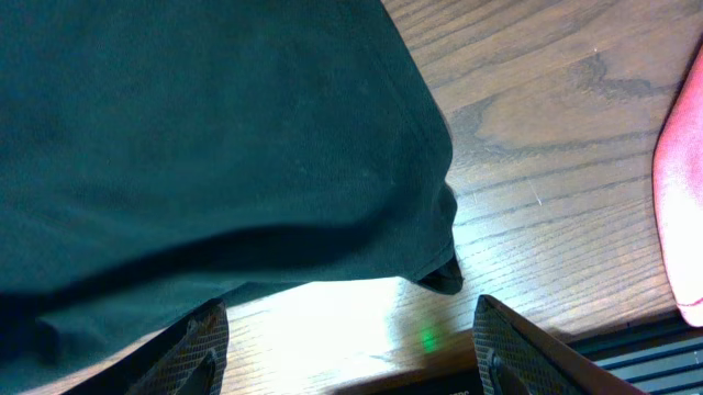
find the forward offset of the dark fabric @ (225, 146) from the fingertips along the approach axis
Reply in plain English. Moving straight along its axis, the tool tip reaches the level of the dark fabric @ (225, 146) after 0.128 metres.
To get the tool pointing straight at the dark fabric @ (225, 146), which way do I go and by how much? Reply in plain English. Depth aside, aligning with the dark fabric @ (225, 146) needs a move of 0.072 metres left and 0.011 metres up.
